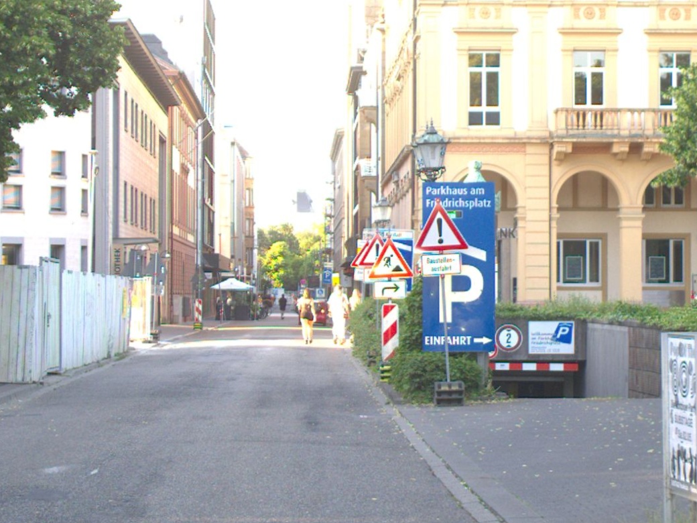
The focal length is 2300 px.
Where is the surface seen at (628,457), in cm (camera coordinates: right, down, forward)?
(284, 197, 2331)

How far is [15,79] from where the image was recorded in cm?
3405

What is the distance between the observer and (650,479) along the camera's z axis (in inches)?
807

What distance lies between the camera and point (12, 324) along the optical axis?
39.3m

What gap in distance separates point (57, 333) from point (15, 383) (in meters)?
1.37

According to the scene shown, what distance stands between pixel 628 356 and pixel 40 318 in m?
13.4

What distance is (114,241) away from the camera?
75.2 metres

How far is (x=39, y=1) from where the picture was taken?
33.9 m

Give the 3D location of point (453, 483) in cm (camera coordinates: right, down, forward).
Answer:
(94, 198, 2062)

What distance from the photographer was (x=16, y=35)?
3373cm

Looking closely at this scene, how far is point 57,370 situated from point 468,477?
2020 cm

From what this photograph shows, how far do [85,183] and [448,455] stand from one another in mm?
55264

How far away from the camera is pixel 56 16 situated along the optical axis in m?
34.1

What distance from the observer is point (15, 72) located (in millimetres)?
34145

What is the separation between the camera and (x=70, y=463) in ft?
74.4

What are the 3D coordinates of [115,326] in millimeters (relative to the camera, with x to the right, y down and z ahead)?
(-5259, 1473, 51864)

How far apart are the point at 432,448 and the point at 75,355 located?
19.6 meters
